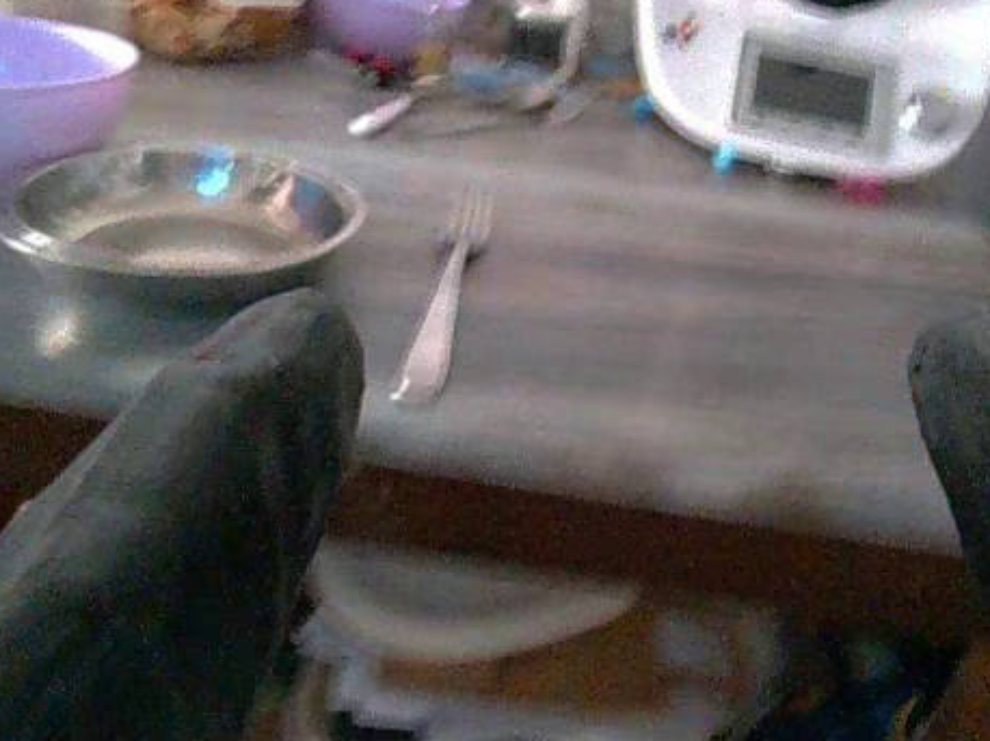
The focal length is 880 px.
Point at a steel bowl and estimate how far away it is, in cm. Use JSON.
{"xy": [178, 212], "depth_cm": 39.7}
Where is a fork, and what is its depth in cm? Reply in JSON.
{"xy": [439, 299], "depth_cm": 37.9}
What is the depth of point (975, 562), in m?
0.086
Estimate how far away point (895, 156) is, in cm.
63.9
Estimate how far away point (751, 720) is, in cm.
80.7
